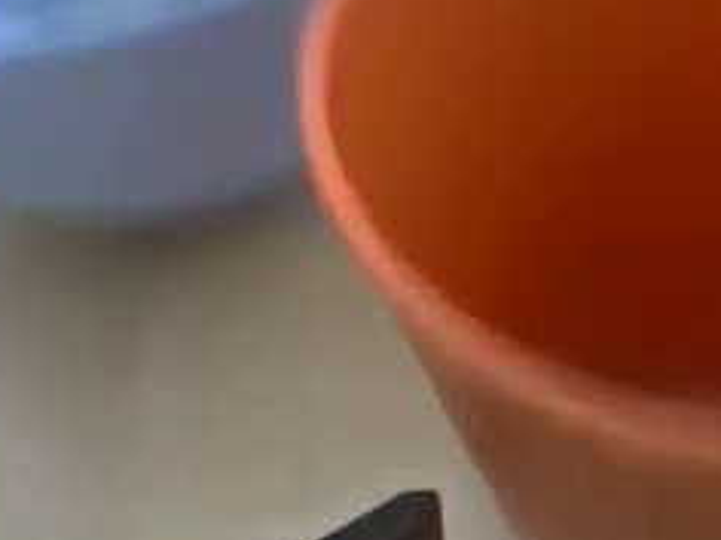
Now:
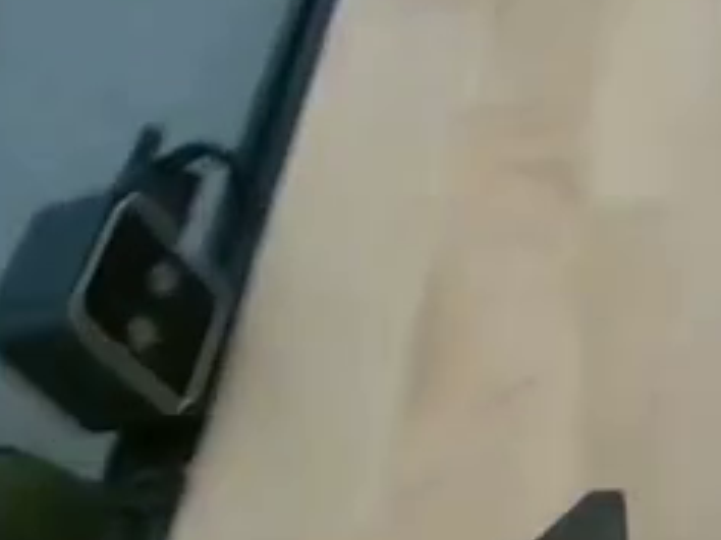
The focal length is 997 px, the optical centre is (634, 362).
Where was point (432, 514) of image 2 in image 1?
out of view
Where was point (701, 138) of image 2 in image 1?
out of view
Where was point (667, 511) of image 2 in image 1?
out of view
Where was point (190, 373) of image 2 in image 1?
out of view
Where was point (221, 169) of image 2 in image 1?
out of view
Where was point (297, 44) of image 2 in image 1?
out of view
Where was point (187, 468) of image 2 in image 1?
out of view
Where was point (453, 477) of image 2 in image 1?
out of view
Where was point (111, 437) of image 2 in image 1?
out of view
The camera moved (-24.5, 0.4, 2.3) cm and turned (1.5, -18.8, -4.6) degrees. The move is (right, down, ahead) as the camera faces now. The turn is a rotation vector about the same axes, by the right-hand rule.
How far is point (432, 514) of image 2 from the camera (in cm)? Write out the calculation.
Match in image 1: out of view, so can't triangulate
Estimated depth ≈ 23.4 cm
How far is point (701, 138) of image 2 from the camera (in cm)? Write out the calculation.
Match in image 1: out of view, so can't triangulate
Estimated depth ≈ 29.2 cm
